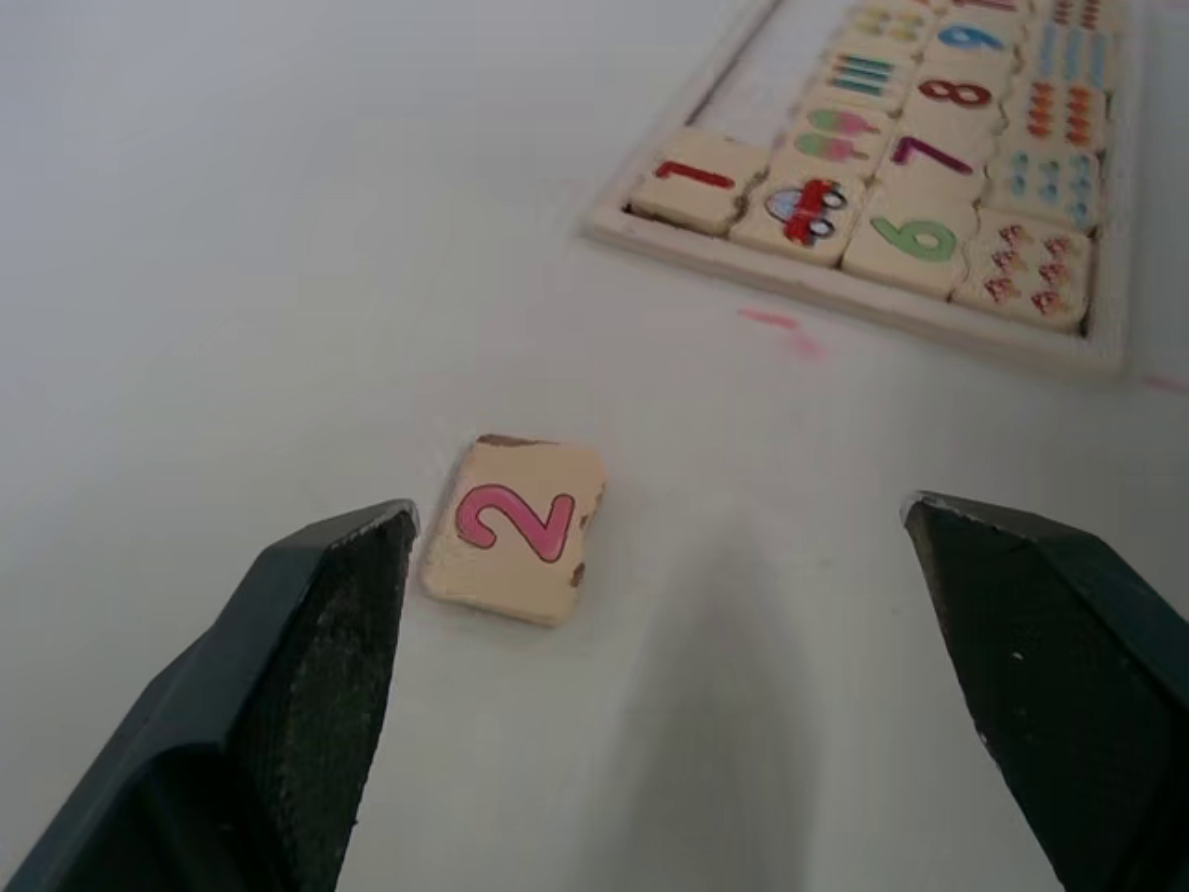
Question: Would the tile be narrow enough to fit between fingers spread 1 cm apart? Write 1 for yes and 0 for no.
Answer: 0

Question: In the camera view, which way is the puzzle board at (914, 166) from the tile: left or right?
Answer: right

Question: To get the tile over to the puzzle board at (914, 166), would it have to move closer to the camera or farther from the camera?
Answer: farther

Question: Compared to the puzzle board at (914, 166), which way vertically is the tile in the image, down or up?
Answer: down

